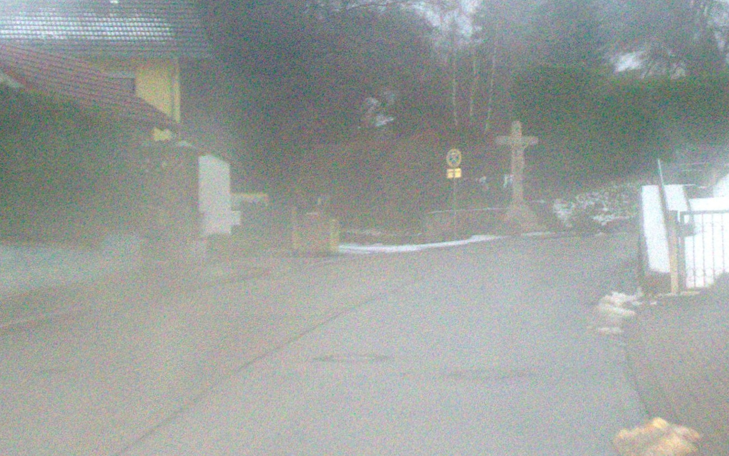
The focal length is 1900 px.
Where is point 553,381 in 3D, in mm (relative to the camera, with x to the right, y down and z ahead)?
(1523, 1231, 15354)

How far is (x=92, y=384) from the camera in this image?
15.8 metres

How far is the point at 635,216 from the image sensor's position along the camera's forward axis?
6553cm

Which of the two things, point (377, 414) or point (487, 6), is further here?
point (487, 6)

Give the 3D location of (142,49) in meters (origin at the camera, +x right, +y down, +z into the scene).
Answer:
(-7.50, -5.99, 64.16)

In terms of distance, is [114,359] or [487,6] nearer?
[114,359]

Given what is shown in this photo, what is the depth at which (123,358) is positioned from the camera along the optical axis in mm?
17775

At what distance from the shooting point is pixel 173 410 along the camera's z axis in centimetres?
1399

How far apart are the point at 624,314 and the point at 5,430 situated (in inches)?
464

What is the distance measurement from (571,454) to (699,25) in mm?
43708

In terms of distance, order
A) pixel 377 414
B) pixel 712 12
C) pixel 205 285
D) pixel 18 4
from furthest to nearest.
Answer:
pixel 18 4 > pixel 712 12 > pixel 205 285 > pixel 377 414

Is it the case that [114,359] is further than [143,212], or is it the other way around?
[143,212]

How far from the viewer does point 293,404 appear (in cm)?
1452

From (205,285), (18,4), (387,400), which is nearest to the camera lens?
(387,400)

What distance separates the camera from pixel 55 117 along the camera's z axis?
92.8 feet

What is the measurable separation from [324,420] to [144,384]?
309 centimetres

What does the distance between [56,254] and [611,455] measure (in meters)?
18.6

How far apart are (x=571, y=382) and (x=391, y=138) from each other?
5803 centimetres

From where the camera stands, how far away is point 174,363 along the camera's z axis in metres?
17.4

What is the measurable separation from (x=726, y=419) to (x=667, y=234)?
1569 cm

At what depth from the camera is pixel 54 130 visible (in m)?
28.3

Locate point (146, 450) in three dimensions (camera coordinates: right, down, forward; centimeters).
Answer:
(-134, 135, 1160)

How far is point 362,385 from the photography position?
1514 centimetres
